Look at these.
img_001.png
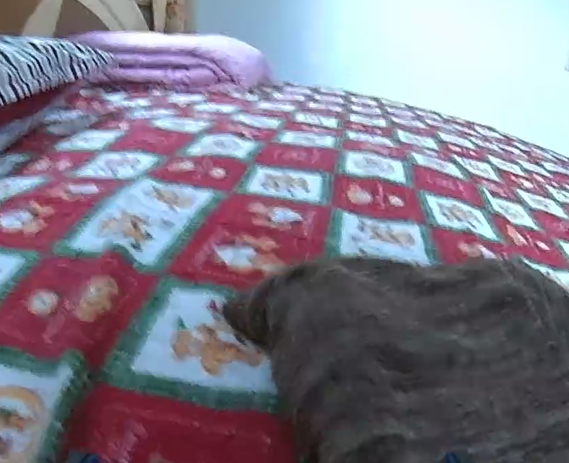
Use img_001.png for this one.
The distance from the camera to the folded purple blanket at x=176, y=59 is 95 cm.
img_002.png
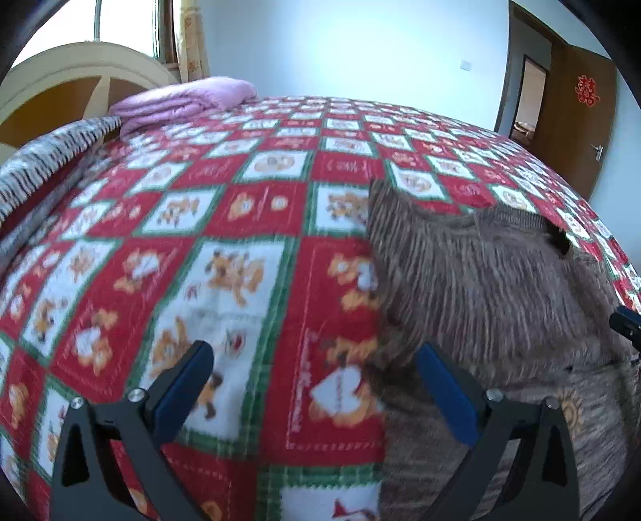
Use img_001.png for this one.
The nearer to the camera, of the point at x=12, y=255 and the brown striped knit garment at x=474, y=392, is the brown striped knit garment at x=474, y=392.
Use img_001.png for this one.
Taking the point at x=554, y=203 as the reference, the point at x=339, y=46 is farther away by 139 cm.
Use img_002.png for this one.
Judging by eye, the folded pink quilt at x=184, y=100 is 58 cm from the camera.
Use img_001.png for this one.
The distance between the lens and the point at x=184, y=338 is 20 cm.
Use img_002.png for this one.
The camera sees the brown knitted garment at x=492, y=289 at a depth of 16 cm.
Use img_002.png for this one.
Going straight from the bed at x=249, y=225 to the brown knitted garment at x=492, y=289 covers 22 cm.
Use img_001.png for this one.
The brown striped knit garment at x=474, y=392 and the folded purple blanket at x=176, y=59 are 99 cm apart.
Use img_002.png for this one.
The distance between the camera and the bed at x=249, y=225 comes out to 21 cm.
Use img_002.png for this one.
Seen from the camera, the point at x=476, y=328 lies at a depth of 13 cm.
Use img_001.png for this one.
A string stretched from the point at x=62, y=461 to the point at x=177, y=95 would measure 88 cm.
